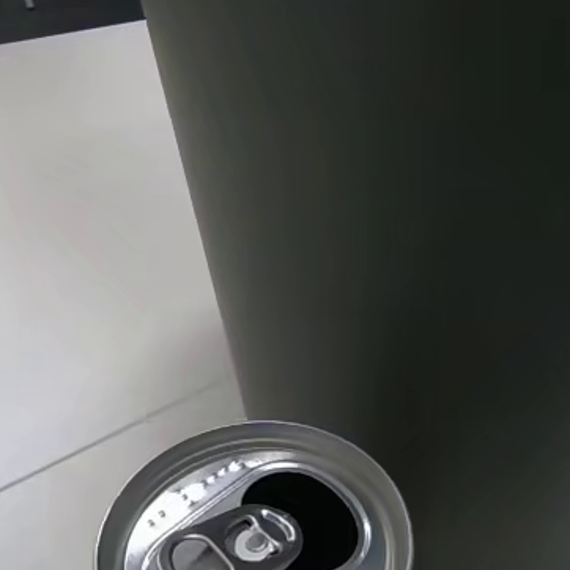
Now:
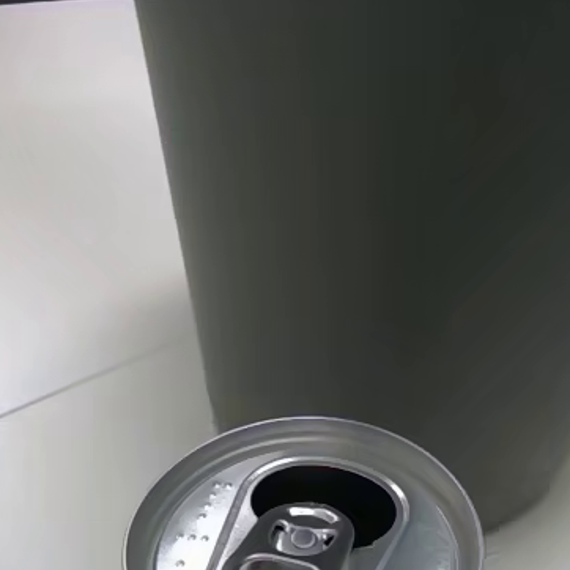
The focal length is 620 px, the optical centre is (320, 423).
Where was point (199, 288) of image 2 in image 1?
[239, 346]
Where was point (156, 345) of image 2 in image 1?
[202, 386]
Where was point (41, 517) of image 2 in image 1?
out of view
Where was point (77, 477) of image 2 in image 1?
hidden
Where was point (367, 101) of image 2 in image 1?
[433, 139]
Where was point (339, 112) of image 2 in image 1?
[397, 154]
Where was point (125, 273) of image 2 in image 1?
[170, 307]
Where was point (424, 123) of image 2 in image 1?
[508, 162]
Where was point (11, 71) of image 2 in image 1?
[60, 101]
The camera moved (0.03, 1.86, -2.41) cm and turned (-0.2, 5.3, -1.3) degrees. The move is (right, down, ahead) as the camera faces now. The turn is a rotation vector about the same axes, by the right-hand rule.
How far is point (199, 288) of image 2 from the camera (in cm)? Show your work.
Same point in image 1: (239, 346)
Lens distortion: small
Corrected for the turn = (239, 346) rotated by (0.2, -5.3, 1.3) degrees = (182, 340)
Shift in y = 340 − 288 = 52 px
Pixels from centre = 340 − 423 = -83 px
Depth = (focal length × move down − pixels from centre × move ahead) / shift = (620 × 1.86 − (-83) × (-2.41)) / 52 = (1153.2 − 200.03) / 52 = 953.17 / 52 = 18.3 cm
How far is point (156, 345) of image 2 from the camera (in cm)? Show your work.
Same point in image 1: (202, 386)
Lens distortion: small
Corrected for the turn = (202, 386) rotated by (0.2, -5.3, 1.3) degrees = (142, 380)
Shift in y = 380 − 345 = 35 px
Pixels from centre = 380 − 423 = -43 px
Depth = (focal length × move down − pixels from centre × move ahead) / shift = (620 × 1.86 − (-43) × (-2.41)) / 35 = (1153.2 − 103.63) / 35 = 1049.57 / 35 = 30.0 cm
